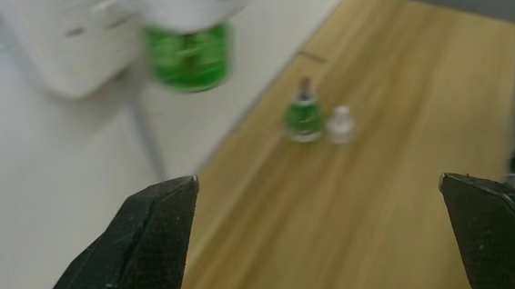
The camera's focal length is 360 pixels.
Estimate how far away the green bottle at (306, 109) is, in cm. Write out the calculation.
True span ≈ 3.8 cm
Endpoints: (285, 117), (319, 106)
Span in pixels = √((319 − 285)² + (117 − 106)²) = 36 px
Distance from the camera = focal length × true span ÷ span in pixels = 360 × 3.8 ÷ 36 = 38.0 cm
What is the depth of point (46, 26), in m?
0.166
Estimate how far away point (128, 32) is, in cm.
20.8
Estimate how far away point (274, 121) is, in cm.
44.8
